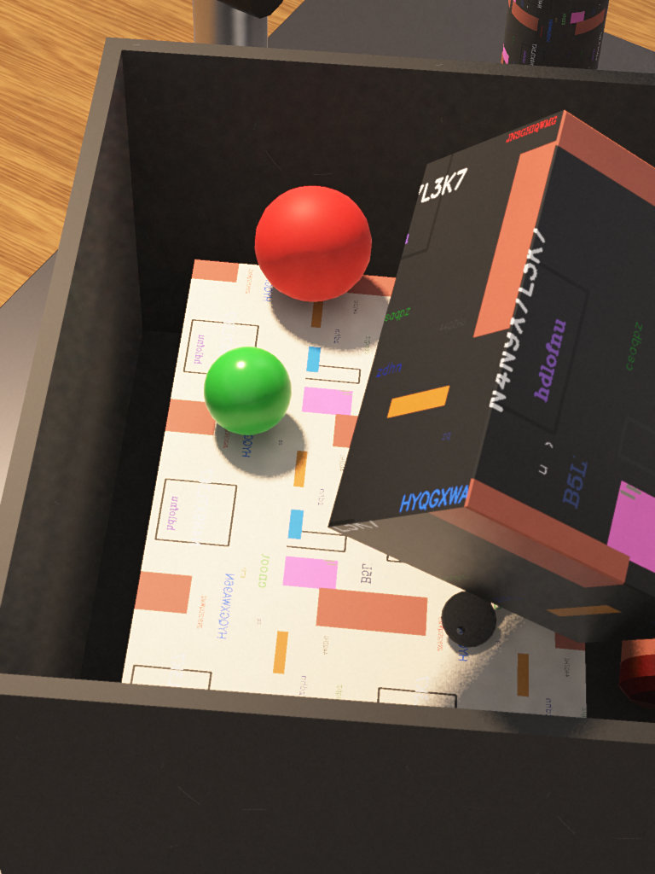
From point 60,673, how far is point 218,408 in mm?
157

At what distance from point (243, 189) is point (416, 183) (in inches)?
3.81

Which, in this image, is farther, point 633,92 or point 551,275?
point 633,92

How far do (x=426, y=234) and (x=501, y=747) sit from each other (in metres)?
0.222

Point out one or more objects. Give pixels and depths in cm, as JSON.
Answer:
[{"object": "ball", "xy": [247, 390], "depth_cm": 90.6}]

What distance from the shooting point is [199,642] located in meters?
0.854

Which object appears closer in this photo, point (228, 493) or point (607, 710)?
point (228, 493)

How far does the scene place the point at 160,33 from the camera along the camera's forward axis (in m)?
2.291

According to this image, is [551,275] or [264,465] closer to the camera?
[551,275]

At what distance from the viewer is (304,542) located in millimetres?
895

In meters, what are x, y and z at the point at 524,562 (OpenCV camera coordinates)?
(0.079, 0.050, 0.769)

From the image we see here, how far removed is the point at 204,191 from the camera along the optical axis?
1.074m

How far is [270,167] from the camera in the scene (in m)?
1.056

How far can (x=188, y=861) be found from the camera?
2.798ft

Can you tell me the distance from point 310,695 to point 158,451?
0.303 m

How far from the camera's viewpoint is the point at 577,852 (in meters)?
0.819

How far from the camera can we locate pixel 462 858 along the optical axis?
2.727 feet

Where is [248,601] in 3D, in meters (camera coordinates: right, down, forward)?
(-0.036, 0.074, 0.871)
